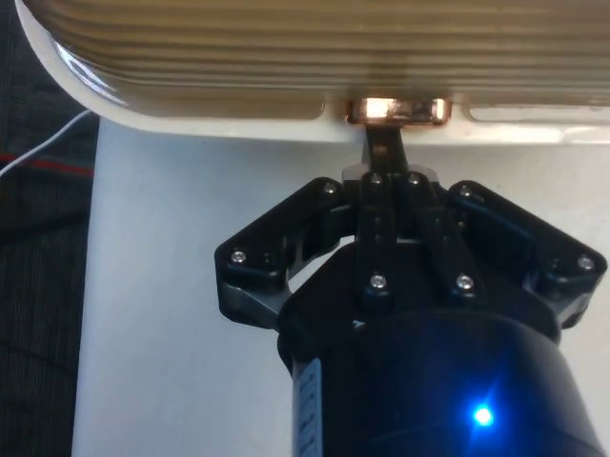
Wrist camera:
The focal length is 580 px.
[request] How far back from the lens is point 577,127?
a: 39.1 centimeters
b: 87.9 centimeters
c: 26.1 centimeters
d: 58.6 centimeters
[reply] c
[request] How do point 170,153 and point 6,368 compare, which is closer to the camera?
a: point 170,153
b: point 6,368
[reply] a
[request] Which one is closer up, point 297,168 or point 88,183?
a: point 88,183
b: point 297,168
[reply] b
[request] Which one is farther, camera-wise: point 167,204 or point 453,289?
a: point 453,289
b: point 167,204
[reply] b
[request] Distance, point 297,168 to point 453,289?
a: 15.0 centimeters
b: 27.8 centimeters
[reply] b
